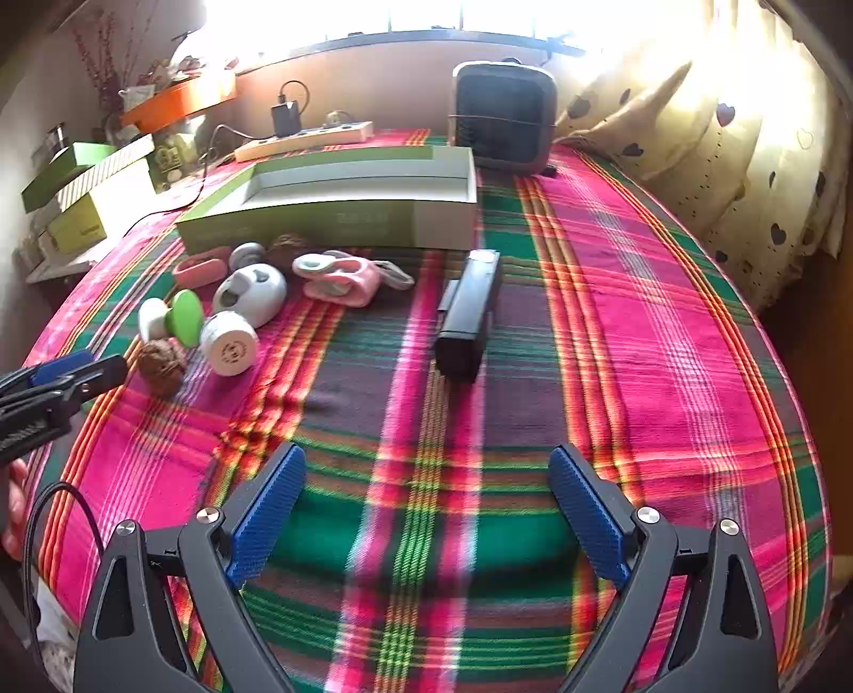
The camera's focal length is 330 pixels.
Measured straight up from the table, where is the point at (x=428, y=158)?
Its height is 2.5 cm.

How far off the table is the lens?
The camera is at 11.5 cm.

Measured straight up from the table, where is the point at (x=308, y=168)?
It's 2.1 cm up.

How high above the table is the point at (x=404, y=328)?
Its height is 0.0 cm.

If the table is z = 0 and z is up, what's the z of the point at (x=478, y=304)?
Its height is 2.5 cm.

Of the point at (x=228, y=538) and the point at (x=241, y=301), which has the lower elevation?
The point at (x=241, y=301) is lower.

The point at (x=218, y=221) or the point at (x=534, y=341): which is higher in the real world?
The point at (x=218, y=221) is higher.

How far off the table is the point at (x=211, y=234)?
Its height is 2.1 cm.

